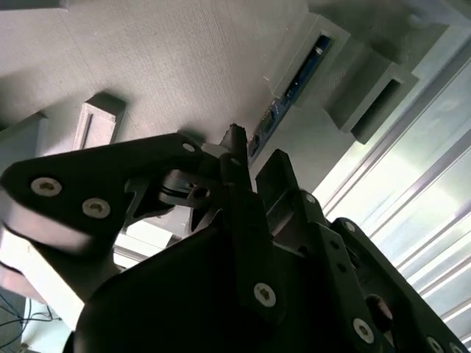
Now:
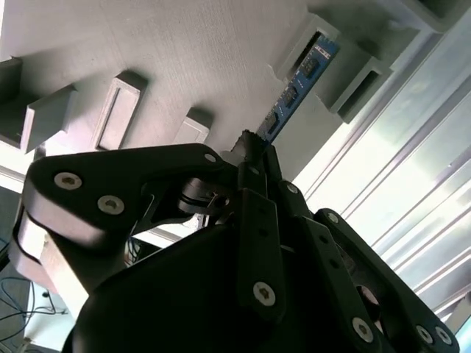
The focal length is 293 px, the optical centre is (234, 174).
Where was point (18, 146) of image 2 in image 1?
out of view
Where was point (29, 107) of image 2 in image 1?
out of view
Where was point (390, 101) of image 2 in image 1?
[413, 122]
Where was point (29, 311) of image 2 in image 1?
[25, 317]
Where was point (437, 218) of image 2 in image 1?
[461, 250]
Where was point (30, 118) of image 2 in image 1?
out of view
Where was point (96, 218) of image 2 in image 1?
on the gripper
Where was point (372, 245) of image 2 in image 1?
hidden
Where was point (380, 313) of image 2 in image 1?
on the gripper
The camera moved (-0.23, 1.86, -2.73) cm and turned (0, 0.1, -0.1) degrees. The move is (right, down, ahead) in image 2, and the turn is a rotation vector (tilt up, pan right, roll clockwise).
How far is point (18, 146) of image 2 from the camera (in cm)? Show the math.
In image 1: out of view, so can't triangulate
Estimated depth ≈ 16.8 cm
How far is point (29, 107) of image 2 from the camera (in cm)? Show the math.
In image 1: out of view, so can't triangulate
Estimated depth ≈ 15.3 cm
